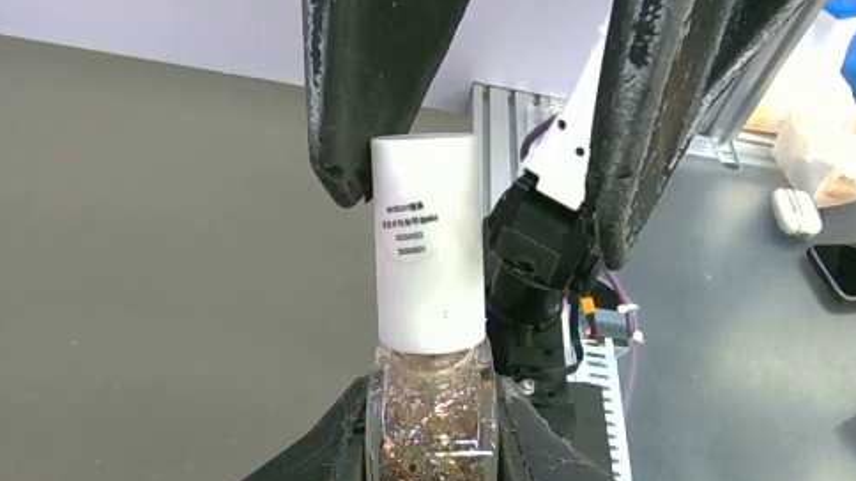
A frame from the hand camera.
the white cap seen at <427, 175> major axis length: 3.1 cm
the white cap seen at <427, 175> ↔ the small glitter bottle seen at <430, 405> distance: 3.4 cm
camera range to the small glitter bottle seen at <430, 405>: 10.3 cm
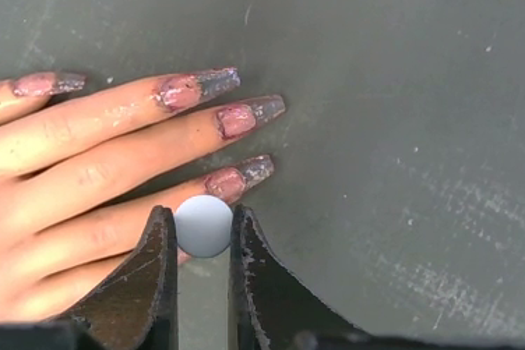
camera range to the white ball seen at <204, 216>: 13.0 cm
